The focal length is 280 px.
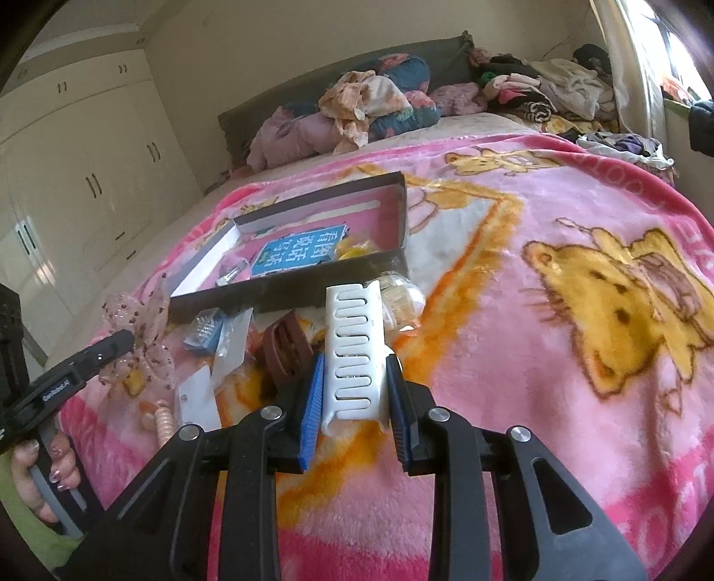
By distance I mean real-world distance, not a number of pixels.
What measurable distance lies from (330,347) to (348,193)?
324 mm

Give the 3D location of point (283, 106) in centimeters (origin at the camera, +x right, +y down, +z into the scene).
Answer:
(-53.5, -139.5, 165.7)

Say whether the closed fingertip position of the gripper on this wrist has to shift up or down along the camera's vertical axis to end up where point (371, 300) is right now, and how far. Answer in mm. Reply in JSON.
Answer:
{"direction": "up", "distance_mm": 33}

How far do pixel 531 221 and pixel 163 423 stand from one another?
0.381 metres

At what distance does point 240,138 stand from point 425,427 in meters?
2.513

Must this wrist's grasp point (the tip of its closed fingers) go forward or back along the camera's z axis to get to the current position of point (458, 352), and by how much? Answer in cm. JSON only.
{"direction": "forward", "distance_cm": 2.2}

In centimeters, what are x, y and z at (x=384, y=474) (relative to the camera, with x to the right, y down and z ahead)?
(1.5, 9.0, 11.3)

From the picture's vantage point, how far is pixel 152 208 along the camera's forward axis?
6.499 ft

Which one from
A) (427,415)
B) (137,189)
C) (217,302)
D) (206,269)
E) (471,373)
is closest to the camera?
(427,415)

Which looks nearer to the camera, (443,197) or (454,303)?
(454,303)

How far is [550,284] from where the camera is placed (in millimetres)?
161

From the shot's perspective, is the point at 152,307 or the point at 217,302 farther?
the point at 217,302

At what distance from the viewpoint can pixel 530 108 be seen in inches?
37.64

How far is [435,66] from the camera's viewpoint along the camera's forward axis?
1.328 metres

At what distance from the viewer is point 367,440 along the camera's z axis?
13.2 cm

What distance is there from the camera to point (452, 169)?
427 mm

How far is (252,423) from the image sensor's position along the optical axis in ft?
0.225

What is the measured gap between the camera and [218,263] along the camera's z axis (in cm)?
39.4

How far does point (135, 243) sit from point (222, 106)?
1488 millimetres

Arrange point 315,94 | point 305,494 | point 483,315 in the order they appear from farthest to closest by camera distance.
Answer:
point 315,94 → point 483,315 → point 305,494

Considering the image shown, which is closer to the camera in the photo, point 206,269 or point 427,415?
point 427,415

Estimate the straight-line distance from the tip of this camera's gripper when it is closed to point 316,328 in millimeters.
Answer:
89

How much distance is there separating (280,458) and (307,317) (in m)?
0.168

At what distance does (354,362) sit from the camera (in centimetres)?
11.0

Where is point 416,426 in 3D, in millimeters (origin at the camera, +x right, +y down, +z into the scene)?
(18, 38, 71)

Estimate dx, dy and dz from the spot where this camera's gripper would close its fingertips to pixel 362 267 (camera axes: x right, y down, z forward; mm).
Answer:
(5, -55, 74)

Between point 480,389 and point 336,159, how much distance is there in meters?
1.004
